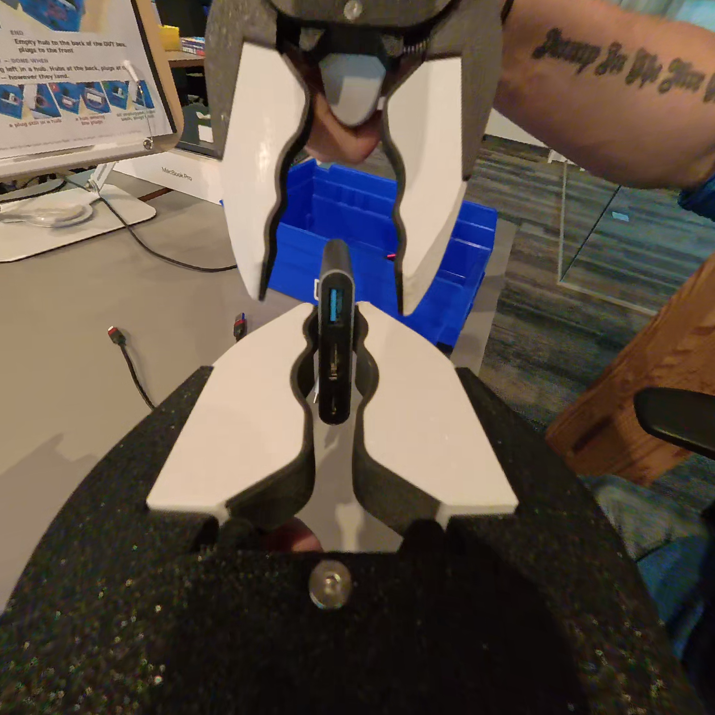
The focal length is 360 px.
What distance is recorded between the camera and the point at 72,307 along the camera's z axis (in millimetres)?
379

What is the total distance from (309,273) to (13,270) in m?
0.364

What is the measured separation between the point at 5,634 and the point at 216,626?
0.029m

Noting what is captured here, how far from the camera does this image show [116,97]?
0.407 meters

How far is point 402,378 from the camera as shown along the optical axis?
0.092m

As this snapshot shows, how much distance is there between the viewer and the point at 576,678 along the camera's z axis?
0.046 meters

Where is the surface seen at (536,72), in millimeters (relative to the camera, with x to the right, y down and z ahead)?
(105, -169, 208)

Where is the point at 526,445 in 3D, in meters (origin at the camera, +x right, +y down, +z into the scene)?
(0.034, 0.017, 0.077)

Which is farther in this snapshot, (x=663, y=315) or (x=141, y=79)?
(x=663, y=315)

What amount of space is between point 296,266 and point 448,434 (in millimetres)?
358

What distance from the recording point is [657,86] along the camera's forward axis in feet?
0.725

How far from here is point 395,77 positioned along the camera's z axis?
0.459 ft

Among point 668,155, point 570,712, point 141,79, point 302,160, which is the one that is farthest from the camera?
point 302,160

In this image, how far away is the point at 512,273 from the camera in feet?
7.148

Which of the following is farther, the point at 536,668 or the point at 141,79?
the point at 141,79

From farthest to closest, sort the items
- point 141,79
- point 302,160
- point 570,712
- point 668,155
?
point 302,160 → point 141,79 → point 668,155 → point 570,712

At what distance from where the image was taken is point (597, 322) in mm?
1938

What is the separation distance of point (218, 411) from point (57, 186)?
2.433 feet

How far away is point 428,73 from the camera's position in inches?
4.77

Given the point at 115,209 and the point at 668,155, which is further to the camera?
the point at 115,209

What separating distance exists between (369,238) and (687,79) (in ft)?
1.255

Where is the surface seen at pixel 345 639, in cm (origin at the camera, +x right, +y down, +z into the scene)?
(-0.2, 3.4, 4.6)

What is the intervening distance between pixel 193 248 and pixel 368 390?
1.622ft
